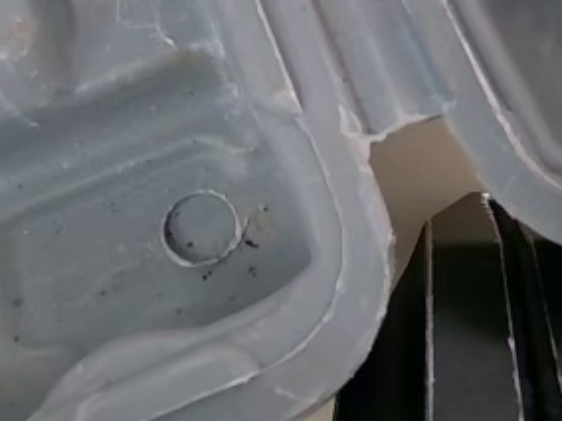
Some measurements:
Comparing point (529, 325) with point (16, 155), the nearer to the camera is point (529, 325).
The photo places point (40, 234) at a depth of 9.1 cm.
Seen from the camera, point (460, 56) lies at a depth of 6.8 cm.
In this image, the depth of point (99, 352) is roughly 7.1 cm.
